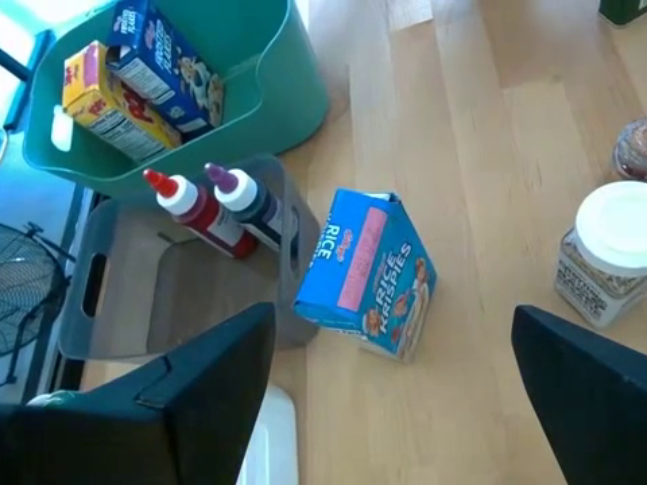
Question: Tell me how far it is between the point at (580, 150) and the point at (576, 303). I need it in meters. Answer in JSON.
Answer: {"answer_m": 0.132}

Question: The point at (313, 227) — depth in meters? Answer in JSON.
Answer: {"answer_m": 0.370}

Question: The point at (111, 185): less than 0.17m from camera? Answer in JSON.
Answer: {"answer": false}

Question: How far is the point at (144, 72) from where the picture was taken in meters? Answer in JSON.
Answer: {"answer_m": 0.409}

